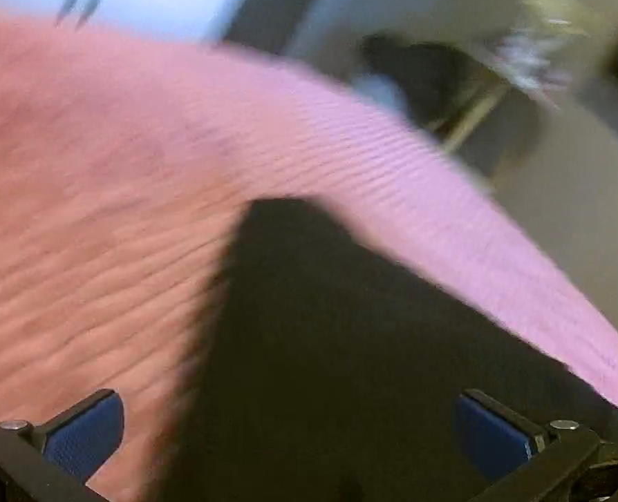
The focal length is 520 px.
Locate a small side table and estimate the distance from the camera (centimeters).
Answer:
(493, 90), 180.6 centimeters

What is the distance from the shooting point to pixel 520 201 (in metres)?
2.10

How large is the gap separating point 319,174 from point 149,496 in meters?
0.38

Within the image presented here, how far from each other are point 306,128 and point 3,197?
0.40 m

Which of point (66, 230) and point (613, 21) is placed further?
point (613, 21)

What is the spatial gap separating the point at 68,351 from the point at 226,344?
8.2 cm

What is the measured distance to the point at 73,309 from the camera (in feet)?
0.72

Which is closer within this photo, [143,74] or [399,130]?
[143,74]

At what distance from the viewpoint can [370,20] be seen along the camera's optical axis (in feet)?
8.11

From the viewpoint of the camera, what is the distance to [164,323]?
0.24 m

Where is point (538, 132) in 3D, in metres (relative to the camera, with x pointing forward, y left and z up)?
(2.040, -0.978, 0.510)

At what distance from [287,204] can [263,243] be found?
0.08 meters

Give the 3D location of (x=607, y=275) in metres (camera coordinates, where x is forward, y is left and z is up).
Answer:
(1.888, -1.221, -0.090)

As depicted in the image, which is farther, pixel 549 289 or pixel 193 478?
pixel 549 289

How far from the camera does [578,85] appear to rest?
1908 mm

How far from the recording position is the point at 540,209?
2.05 metres

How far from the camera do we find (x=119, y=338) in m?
0.22

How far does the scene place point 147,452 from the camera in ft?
0.60

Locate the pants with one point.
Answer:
(354, 352)
